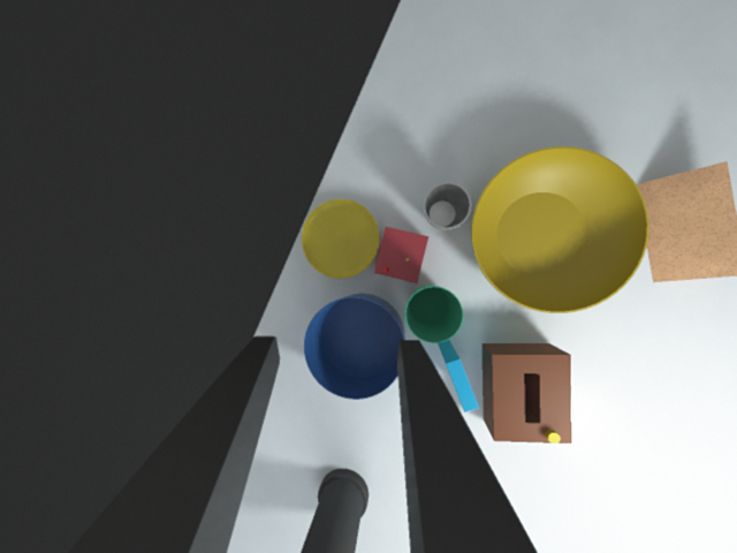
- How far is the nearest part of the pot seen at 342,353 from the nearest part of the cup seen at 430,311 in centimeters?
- 1.3 centimeters.
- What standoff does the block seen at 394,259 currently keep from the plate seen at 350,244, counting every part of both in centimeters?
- 0.7 centimeters.
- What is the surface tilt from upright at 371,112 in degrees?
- 90°.
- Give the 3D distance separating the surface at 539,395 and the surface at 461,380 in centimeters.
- 15.4 centimeters.
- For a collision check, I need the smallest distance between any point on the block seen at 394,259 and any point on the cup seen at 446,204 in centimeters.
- 1.6 centimeters.
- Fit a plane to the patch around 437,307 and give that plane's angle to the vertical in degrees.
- 90°.
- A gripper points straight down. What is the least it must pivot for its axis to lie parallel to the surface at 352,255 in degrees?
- 90°.
